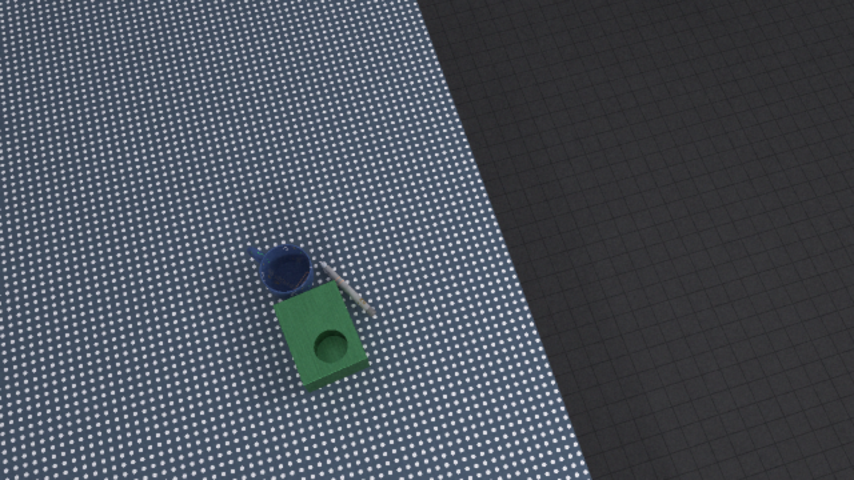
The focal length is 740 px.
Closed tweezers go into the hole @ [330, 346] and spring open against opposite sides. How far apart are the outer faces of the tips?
0.045 metres
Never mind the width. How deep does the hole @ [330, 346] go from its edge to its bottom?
0.033 metres
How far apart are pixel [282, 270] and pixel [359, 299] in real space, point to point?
0.123 metres
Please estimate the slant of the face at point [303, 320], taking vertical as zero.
90 degrees
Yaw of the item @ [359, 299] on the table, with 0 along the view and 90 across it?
47 degrees
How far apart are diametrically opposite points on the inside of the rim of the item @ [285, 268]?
0.068 metres
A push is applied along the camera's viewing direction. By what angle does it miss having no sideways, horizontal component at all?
21 degrees
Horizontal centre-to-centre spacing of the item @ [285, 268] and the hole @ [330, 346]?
0.127 metres
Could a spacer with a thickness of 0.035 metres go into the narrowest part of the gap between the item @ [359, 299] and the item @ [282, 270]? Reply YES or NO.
NO
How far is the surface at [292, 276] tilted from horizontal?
0 degrees
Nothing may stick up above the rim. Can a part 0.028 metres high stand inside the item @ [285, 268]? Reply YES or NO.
YES
